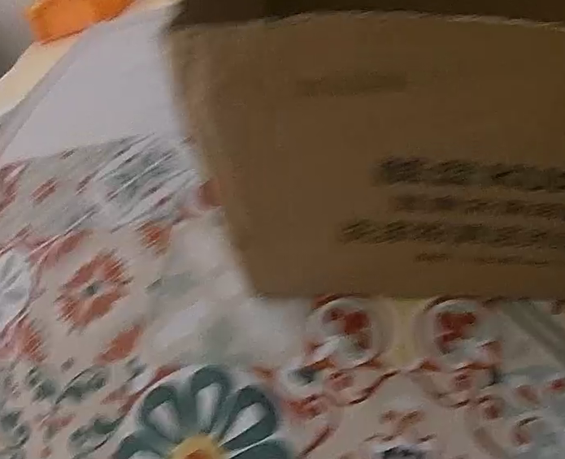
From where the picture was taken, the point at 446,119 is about 156 mm away.
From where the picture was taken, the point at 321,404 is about 213 mm away.
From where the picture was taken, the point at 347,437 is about 200 mm away.
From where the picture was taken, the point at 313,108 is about 163 mm away.
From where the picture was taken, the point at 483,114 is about 151 mm away.
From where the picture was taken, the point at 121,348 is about 257 mm away.
